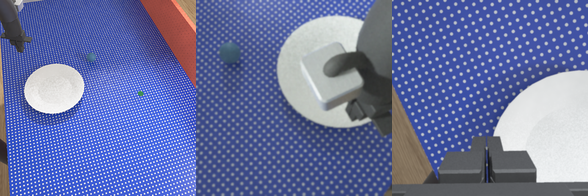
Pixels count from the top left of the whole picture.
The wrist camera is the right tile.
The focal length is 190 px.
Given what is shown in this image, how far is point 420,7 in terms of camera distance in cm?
28.7

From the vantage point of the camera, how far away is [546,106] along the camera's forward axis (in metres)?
0.285

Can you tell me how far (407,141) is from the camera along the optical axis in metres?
1.226

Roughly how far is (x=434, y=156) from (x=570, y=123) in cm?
21.6

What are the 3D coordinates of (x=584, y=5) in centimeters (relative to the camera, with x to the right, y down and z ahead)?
(13.3, -13.1, 27.9)

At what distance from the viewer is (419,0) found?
286 millimetres

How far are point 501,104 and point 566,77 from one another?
9.8 cm

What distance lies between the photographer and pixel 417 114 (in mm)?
301

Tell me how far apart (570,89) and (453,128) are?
0.596 feet

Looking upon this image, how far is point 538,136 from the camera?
0.962ft

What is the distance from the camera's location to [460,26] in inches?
11.31

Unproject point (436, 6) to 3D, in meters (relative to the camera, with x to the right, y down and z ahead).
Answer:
(-0.081, -0.136, 0.286)

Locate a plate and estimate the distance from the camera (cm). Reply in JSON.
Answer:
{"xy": [564, 126], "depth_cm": 29.0}

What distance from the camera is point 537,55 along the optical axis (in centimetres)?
28.7

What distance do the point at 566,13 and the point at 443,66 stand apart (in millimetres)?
195
